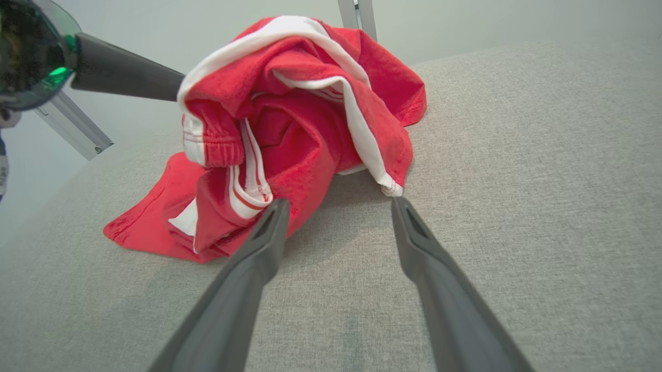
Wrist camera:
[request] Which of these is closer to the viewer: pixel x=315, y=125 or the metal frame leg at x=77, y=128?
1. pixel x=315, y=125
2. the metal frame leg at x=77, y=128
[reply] 1. pixel x=315, y=125
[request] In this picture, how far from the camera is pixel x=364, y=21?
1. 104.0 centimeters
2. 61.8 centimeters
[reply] 2. 61.8 centimeters
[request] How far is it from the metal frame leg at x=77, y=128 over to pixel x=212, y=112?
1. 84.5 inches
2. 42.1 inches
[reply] 2. 42.1 inches
